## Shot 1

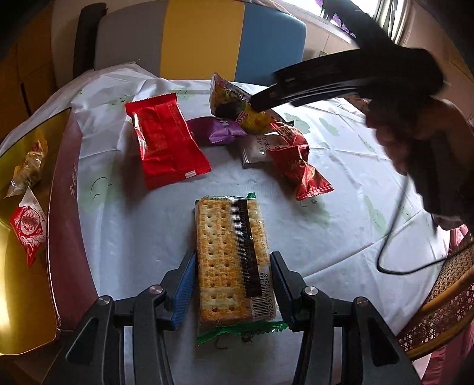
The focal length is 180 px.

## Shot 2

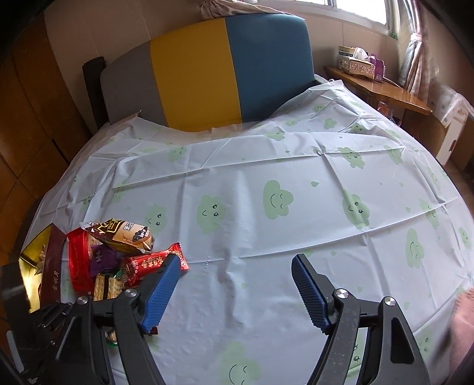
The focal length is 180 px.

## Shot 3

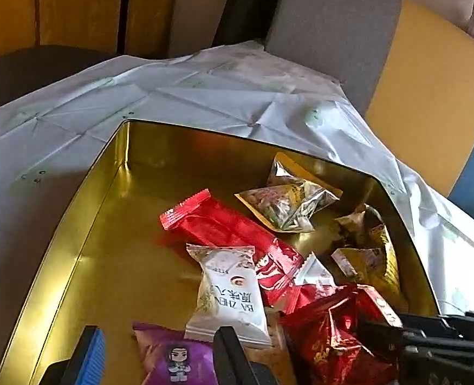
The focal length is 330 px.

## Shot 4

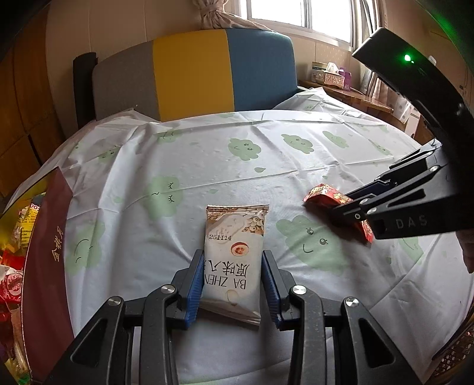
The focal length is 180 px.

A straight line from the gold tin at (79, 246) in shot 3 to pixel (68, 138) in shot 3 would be 178 mm long.
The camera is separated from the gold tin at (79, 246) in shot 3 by 225 mm.
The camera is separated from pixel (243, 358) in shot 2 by 140 mm.
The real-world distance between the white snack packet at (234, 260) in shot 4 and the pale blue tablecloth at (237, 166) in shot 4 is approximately 133 mm.
